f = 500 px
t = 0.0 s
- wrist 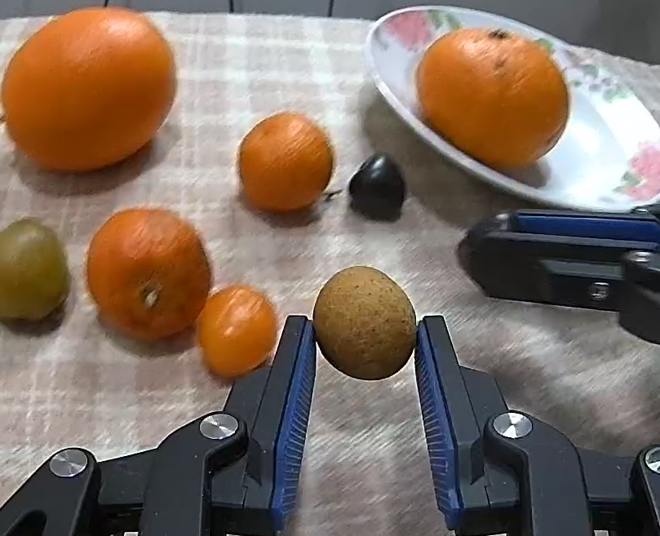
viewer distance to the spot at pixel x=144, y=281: 0.131 m
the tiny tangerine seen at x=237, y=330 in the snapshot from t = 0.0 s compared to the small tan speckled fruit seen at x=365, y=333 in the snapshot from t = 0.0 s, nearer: the small tan speckled fruit
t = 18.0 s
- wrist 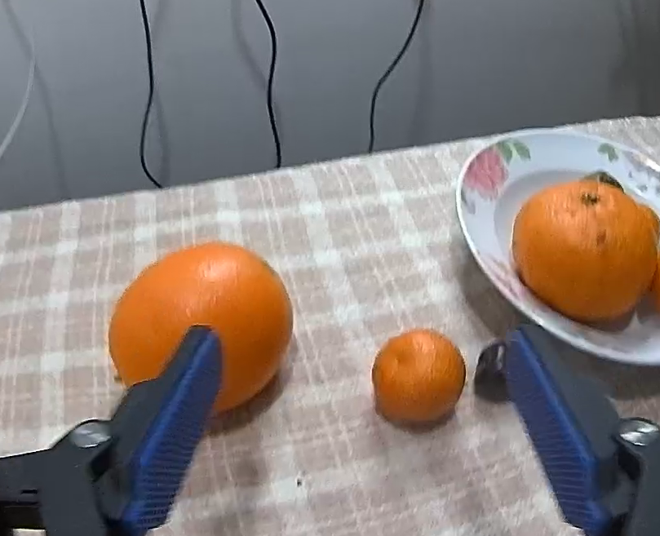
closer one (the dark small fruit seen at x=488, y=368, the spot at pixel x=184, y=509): the spot at pixel x=184, y=509
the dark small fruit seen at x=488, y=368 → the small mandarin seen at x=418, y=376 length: 0.039 m
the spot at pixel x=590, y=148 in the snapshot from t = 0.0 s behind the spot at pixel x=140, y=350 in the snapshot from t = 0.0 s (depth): 0.105 m
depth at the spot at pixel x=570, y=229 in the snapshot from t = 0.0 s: 0.145 m
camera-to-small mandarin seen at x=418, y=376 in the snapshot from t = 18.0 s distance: 0.185 m
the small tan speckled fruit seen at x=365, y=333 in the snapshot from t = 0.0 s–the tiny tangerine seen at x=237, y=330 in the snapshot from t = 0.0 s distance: 0.042 m
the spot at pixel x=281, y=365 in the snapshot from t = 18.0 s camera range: 0.221 m
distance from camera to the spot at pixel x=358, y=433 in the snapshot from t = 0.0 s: 0.144 m
